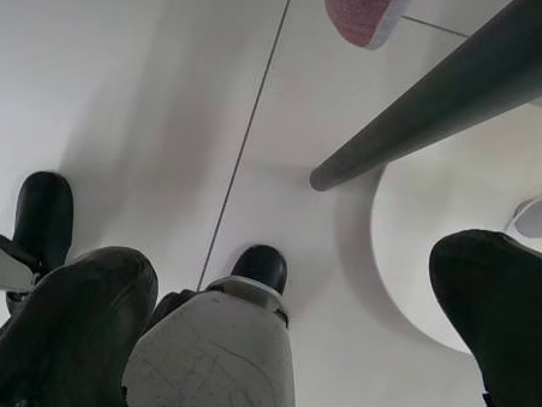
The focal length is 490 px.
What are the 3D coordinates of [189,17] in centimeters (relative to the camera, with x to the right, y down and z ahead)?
(-10.5, -23.8, 61.8)

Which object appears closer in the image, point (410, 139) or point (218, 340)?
point (218, 340)

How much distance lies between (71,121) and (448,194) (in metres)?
0.467

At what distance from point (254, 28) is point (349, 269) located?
1.077 ft

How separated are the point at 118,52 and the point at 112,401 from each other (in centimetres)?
60.4

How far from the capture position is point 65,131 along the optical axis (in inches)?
23.74

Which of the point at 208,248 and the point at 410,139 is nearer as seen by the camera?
the point at 410,139

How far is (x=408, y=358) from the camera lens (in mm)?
616

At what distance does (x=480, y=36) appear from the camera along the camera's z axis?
0.494 feet

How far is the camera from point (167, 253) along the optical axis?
0.600 meters

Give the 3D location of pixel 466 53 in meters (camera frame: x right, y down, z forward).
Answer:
(0.063, -0.048, 0.158)

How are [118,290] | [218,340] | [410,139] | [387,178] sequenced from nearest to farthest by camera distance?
1. [118,290]
2. [218,340]
3. [410,139]
4. [387,178]

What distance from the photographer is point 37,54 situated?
60.8 cm

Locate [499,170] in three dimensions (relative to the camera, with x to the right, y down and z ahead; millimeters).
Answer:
(259, -38, 560)

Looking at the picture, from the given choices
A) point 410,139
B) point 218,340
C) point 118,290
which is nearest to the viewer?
point 118,290

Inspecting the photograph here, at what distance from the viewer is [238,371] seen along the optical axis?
0.469 ft

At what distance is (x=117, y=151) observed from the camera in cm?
60.5

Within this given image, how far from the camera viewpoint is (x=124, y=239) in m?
0.598

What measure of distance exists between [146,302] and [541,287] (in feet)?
0.228

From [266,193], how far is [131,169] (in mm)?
172

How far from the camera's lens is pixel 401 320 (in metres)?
0.612
